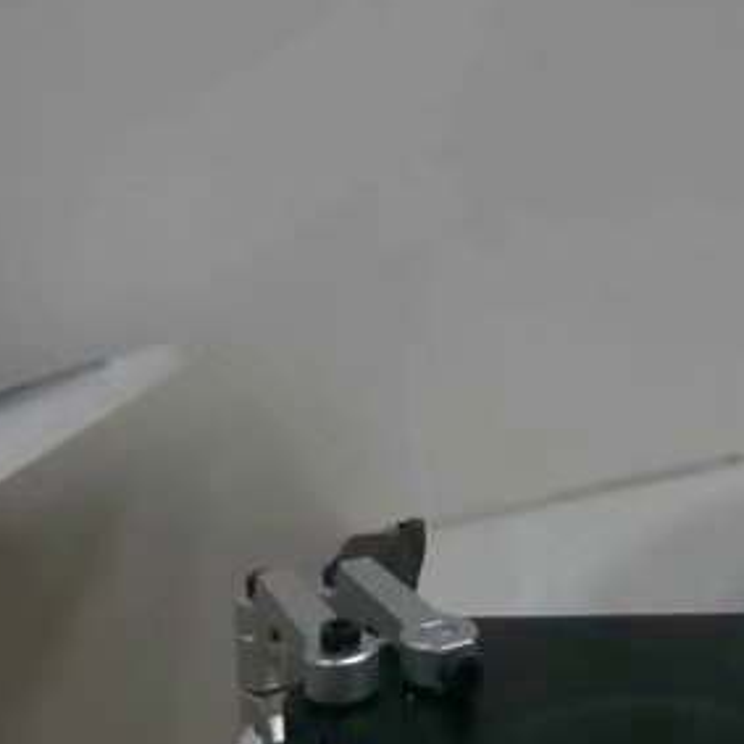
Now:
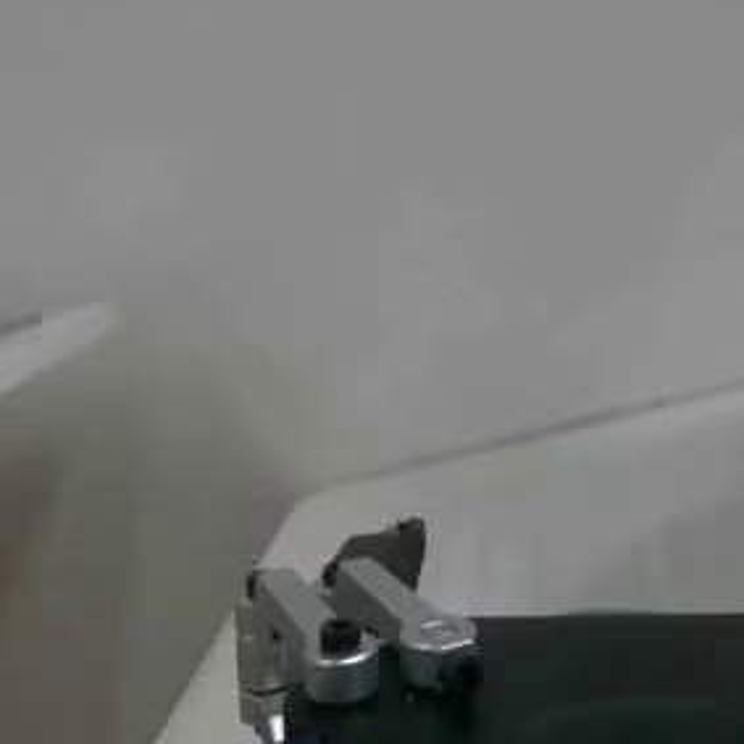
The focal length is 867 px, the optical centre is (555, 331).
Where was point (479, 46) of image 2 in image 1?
[549, 89]
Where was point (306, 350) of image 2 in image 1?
[368, 397]
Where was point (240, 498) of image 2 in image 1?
[300, 544]
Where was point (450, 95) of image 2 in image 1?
[519, 140]
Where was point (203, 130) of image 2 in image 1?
[272, 174]
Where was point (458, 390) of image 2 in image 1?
[522, 441]
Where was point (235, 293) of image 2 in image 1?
[299, 337]
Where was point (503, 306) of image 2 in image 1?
[569, 355]
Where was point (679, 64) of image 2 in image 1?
out of view
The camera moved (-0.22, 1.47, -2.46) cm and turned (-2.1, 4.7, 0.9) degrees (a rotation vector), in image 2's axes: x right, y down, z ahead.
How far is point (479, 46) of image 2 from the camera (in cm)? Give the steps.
Match in image 1: (549, 89)
Lens distortion: small
Corrected for the turn = (549, 89) rotated by (2.1, -4.7, -0.9) degrees = (473, 54)
Parallax in y = 54 - 46 = 8 px, too small to triangulate
Depth ≈ 66.6 cm
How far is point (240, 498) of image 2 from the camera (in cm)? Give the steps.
Match in image 1: (300, 544)
Lens distortion: small
Corrected for the turn = (300, 544) rotated by (2.1, -4.7, -0.9) degrees = (226, 521)
Parallax in y = 521 - 498 = 23 px
Pixels from centre = 521 - 331 = 190 px
Depth = (focal length * move down - pixels from centre * move ahead) / parallax = (867 * 1.47 - 190 * (-2.46)) / 23 = (1274.49 - (-467.4)) / 23 = 1741.89 / 23 = 75.7 cm
